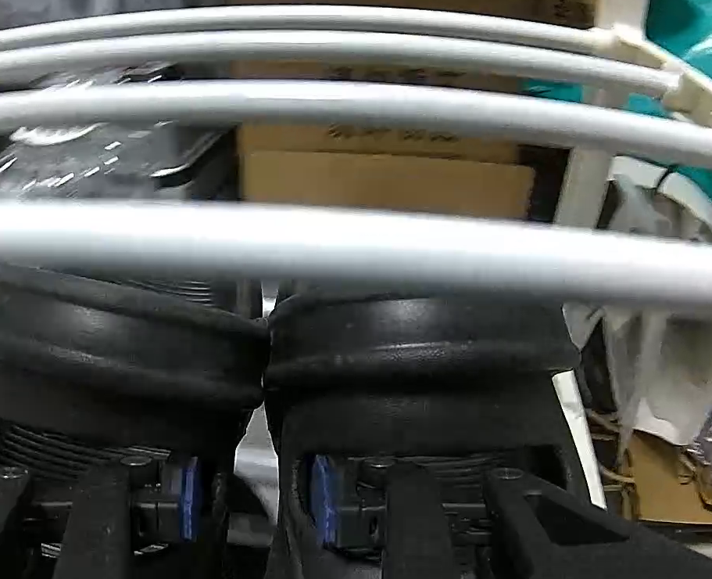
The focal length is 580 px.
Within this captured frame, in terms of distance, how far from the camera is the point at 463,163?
1.698 ft

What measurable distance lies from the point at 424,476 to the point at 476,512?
0.010 metres

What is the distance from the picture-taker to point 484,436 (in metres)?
0.105

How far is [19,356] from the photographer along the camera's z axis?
0.296ft

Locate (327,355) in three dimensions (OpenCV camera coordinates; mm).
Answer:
(-5, 12, 103)

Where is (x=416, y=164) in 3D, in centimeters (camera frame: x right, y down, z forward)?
(5.7, -11.2, 51.7)

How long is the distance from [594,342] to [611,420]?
58mm

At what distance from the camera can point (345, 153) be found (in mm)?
512

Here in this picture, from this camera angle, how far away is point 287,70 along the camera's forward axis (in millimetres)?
481

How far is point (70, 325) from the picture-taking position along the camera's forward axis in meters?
0.091

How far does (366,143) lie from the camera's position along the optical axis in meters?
0.504

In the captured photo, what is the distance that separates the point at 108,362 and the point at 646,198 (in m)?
0.318

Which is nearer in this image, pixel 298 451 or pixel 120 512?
pixel 120 512

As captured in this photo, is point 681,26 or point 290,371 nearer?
point 290,371

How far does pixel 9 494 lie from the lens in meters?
0.070

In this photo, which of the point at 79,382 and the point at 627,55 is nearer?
the point at 79,382

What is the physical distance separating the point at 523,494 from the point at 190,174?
1.735ft

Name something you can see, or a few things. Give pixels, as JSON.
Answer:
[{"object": "rack bar", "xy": [266, 243]}]
